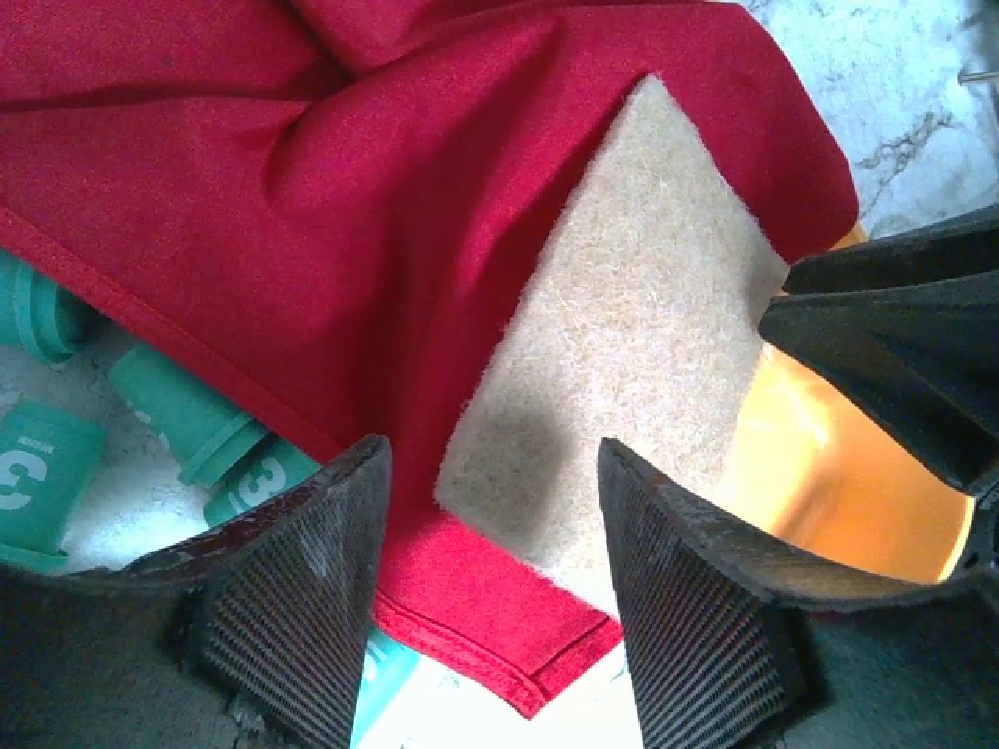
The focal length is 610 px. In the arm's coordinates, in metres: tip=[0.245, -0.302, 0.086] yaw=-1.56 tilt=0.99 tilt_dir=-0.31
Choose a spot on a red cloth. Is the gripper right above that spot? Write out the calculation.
Red cloth: pixel (314, 188)
Spot straight below the gripper: (469, 449)
Offset right in the picture ≈ -0.030 m
Offset up in the picture ≈ 0.078 m
Picture right, in the arm's axes = (cos(yaw), sin(yaw)) = (cos(-1.56), sin(-1.56)) = (0.011, -1.000)
Picture up, in the arm's axes = (-sin(yaw), cos(yaw)) = (1.000, 0.011)
Move = offset right * picture right + offset up * picture up = -0.030 * (0.011, -1.000) + 0.078 * (1.000, 0.011) = (0.078, 0.031) m
Target = tip + move = (0.245, -0.302) + (0.078, 0.031) = (0.323, -0.271) m
Distance to move = sqrt(0.078^2 + 0.031^2) = 0.084 m
Lined up (within 0.02 m)? 0.084 >= 0.02, so no
